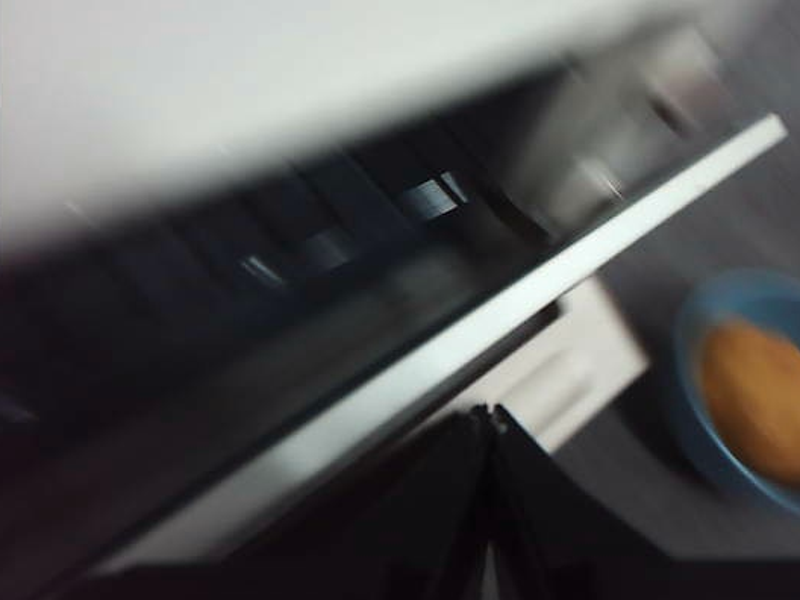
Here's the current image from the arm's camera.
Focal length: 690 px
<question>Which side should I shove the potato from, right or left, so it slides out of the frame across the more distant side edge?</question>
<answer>right</answer>
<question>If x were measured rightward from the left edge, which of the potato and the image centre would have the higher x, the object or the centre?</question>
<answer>the object</answer>
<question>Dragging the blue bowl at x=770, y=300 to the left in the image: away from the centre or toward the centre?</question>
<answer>toward the centre</answer>
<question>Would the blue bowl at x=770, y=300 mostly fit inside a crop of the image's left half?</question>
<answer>no</answer>
